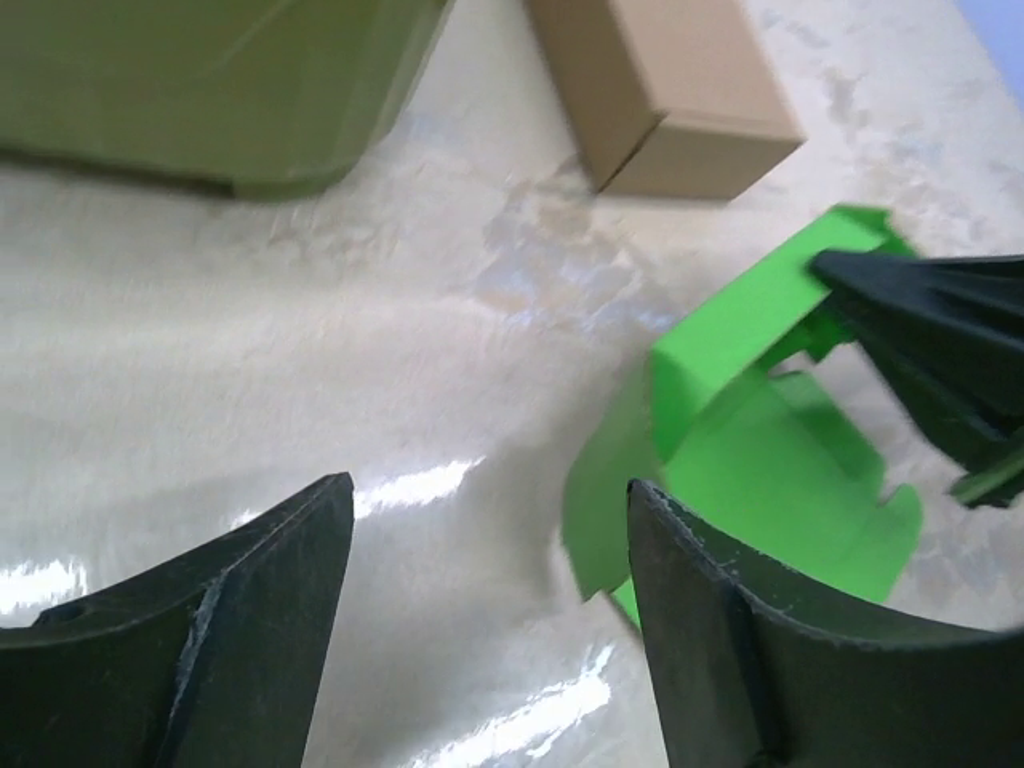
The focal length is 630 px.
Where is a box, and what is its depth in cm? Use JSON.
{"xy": [677, 108], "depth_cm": 26.1}
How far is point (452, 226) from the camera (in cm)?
25.6
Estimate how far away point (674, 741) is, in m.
0.10
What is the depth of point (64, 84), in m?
0.15
